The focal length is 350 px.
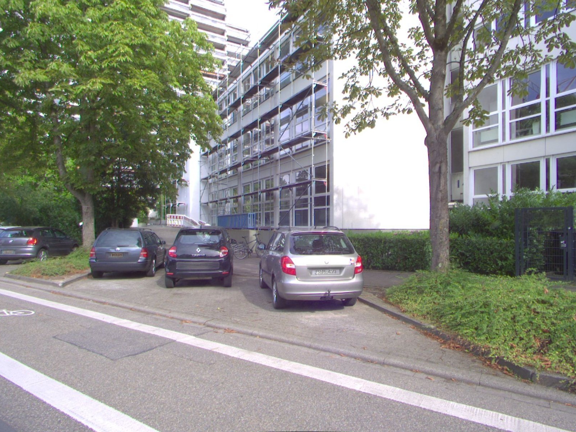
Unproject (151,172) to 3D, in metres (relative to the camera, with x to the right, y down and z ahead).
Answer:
(-7.93, -2.44, 20.95)

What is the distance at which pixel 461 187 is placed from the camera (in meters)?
18.4

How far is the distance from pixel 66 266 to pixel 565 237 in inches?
594

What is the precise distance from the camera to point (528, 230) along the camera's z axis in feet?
32.3

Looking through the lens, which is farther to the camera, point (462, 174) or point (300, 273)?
point (462, 174)

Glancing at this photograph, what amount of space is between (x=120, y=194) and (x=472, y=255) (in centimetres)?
1942

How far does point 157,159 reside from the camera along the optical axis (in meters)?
17.1

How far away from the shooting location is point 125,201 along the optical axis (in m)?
20.3

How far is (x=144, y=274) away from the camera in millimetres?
11496

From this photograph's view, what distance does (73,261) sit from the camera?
1222 cm

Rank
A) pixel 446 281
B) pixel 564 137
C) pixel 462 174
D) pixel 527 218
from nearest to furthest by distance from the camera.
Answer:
pixel 446 281, pixel 527 218, pixel 564 137, pixel 462 174

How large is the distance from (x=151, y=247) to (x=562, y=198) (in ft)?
43.4

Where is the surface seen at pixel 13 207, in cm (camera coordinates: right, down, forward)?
(-2066, -59, 2755)

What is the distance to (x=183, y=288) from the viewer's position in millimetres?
8965

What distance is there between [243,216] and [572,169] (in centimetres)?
1752

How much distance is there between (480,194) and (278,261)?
48.3 ft

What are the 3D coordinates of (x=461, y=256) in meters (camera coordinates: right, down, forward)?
(5.15, 1.15, 10.24)

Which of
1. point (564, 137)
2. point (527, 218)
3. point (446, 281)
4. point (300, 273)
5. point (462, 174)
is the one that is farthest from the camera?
point (462, 174)

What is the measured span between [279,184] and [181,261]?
38.7 ft

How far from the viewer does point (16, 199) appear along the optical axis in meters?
27.4

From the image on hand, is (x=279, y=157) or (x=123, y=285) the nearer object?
(x=123, y=285)

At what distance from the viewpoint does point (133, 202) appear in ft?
68.1

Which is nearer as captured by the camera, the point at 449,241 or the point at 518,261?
the point at 449,241
